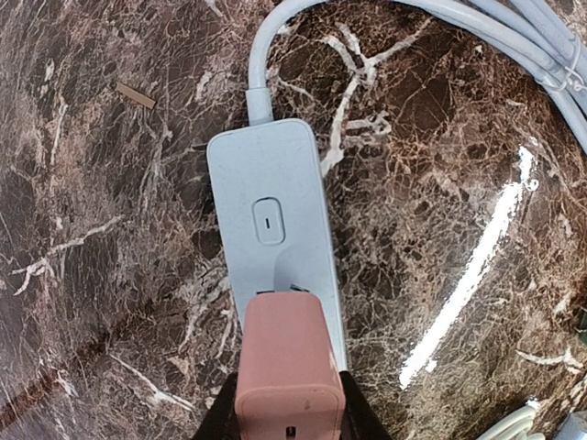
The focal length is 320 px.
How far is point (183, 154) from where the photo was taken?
0.153 metres

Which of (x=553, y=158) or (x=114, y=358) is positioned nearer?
(x=553, y=158)

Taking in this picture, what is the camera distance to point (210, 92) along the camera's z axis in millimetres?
145

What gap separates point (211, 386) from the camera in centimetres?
17.6

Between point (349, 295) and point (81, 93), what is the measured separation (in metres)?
0.199

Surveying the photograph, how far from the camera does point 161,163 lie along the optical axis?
15.6cm

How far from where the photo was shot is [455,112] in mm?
126

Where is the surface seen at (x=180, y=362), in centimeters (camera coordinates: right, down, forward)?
(-6.6, 8.9, 17.7)

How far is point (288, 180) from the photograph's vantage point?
4.63 inches

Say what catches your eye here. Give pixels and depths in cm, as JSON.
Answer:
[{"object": "pink plug adapter", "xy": [287, 367], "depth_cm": 7.4}, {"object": "pale blue power strip", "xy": [271, 234], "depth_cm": 12.2}]

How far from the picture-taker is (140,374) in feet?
0.613

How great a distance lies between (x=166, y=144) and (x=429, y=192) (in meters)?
0.133

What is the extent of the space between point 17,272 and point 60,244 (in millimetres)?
80

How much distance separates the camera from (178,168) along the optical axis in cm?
15.5

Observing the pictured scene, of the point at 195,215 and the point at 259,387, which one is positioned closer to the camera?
the point at 259,387

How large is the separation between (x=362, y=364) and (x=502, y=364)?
0.284 feet

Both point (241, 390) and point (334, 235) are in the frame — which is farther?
point (334, 235)

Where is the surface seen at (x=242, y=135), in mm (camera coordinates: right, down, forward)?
(-17, -33, 118)
